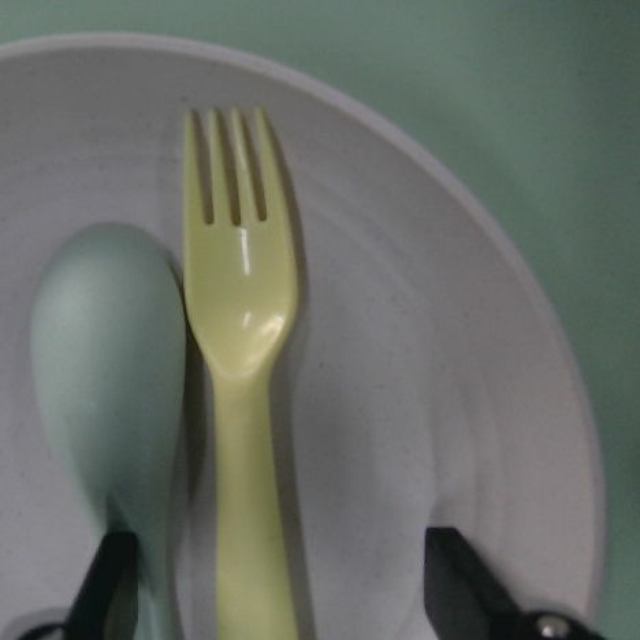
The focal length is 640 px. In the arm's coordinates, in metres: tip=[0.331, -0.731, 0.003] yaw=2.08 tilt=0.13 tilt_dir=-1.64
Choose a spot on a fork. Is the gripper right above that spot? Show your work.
Fork: pixel (240, 260)
Spot straight below the gripper: (279, 559)
Gap right in the image ≈ -0.006 m
Gap up in the image ≈ 0.073 m
Image right, in the arm's axes = (cos(yaw), sin(yaw)) = (cos(2.08), sin(2.08)) = (-0.487, 0.873)
Image up, in the arm's axes = (-sin(yaw), cos(yaw)) = (-0.873, -0.487)
Move = gap right × image right + gap up × image up = -0.006 × (-0.487, 0.873) + 0.073 × (-0.873, -0.487) = (-0.061, -0.041) m
Target = tip + move = (0.331, -0.731) + (-0.061, -0.041) = (0.270, -0.772) m
Length of the move = √((-0.061)² + (-0.041)²) = 0.073 m
Lined up (within 0.02 m)? 0.073 ≥ 0.02, so no
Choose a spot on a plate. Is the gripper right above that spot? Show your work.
Plate: pixel (431, 406)
Spot straight below the gripper: (279, 559)
Gap right in the image ≈ 0.036 m
Gap up in the image ≈ 0.040 m
Image right, in the arm's axes = (cos(yaw), sin(yaw)) = (cos(2.08), sin(2.08)) = (-0.487, 0.873)
Image up, in the arm's axes = (-sin(yaw), cos(yaw)) = (-0.873, -0.487)
Move = gap right × image right + gap up × image up = 0.036 × (-0.487, 0.873) + 0.040 × (-0.873, -0.487) = (-0.052, 0.012) m
Target = tip + move = (0.331, -0.731) + (-0.052, 0.012) = (0.279, -0.719) m
Length of the move = √((-0.052)² + 0.012²) = 0.053 m
Lined up (within 0.02 m)? 0.053 ≥ 0.02, so no
